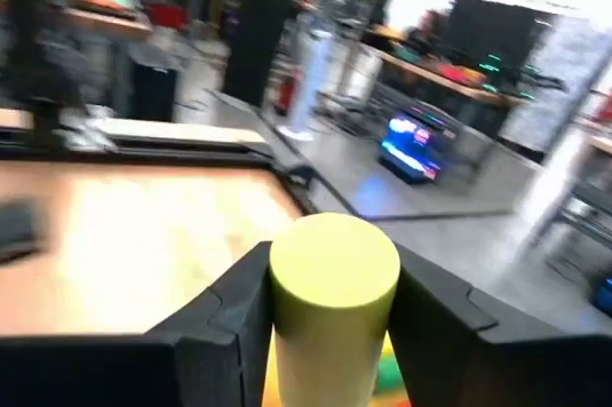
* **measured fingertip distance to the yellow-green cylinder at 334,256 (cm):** 2.8
